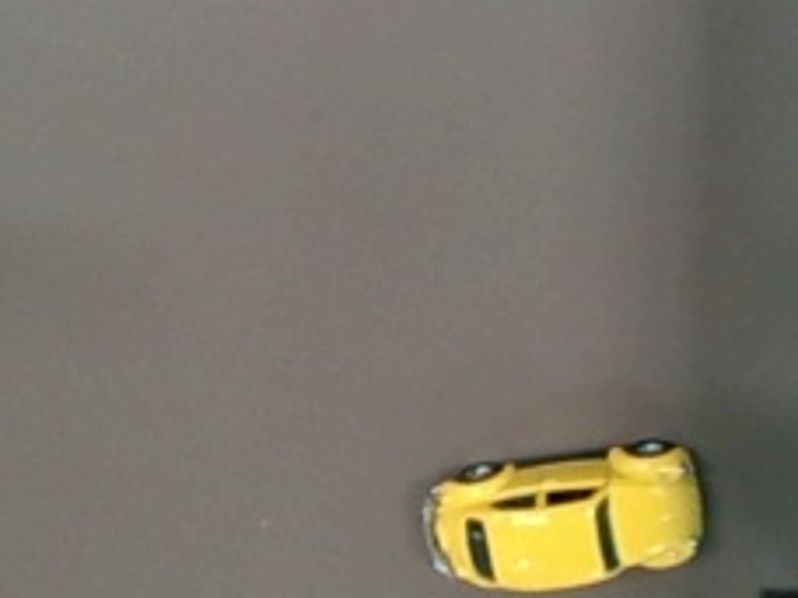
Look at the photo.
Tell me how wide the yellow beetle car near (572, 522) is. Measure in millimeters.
49mm
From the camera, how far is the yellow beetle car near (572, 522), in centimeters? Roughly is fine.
52cm
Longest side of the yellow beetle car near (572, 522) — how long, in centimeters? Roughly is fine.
11cm
